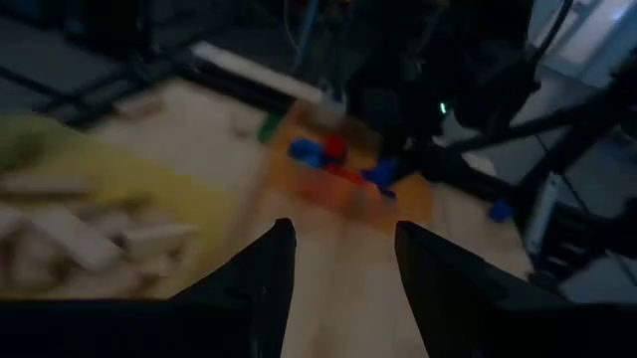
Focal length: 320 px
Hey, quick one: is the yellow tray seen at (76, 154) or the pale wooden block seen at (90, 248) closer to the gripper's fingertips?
the pale wooden block
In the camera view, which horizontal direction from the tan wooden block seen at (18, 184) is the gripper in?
right
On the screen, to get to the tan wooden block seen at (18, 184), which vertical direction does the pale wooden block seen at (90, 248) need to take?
up
